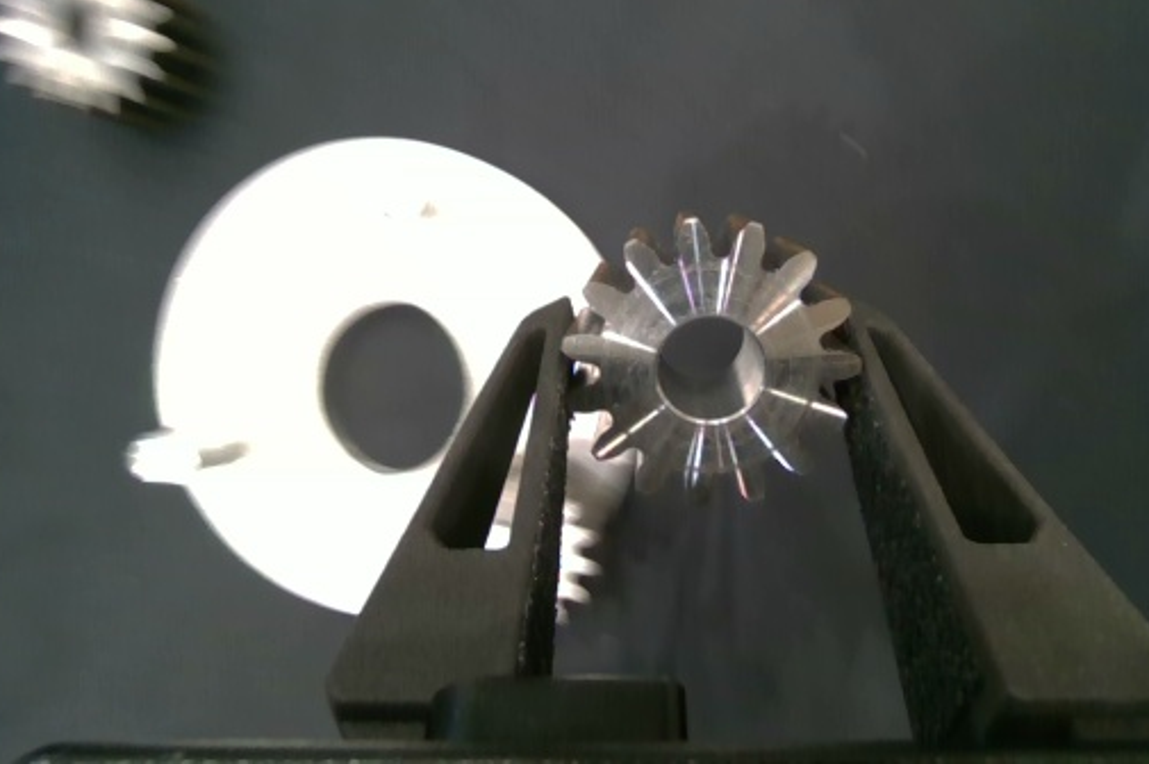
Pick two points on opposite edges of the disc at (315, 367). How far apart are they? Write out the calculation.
True size ~ 13.2 cm
Endpoints: (206, 519), (469, 156)
Apparent size = sqrt((469 - 206)**2 + (519 - 156)**2) = 448 px
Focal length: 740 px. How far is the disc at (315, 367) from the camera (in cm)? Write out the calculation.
Depth = focal length * true size / apparent size = 740 * 13.2 / 448 = 21.8 cm
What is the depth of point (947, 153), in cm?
19.6
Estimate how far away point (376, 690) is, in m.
0.064
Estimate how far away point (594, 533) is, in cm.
20.4
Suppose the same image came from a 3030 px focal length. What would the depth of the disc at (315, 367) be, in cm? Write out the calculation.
Depth = focal length * true size / apparent size = 3030 * 13.2 / 448 = 89.3 cm
